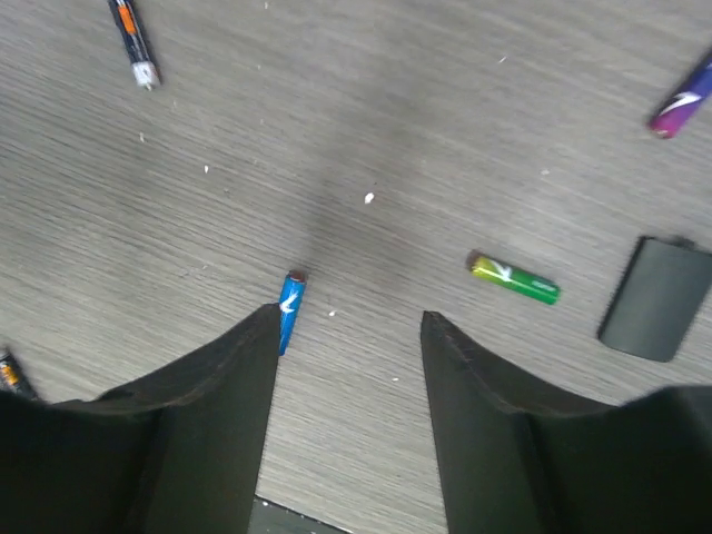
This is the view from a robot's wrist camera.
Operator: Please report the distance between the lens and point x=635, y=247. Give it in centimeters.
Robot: ~20.4 cm
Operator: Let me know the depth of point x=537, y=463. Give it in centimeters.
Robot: ~5.7 cm
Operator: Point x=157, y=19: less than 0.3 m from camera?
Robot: Yes
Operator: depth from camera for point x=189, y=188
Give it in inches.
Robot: ~8.4 in
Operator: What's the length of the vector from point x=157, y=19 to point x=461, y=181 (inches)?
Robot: ~6.2 in
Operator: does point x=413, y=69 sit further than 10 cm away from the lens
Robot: Yes
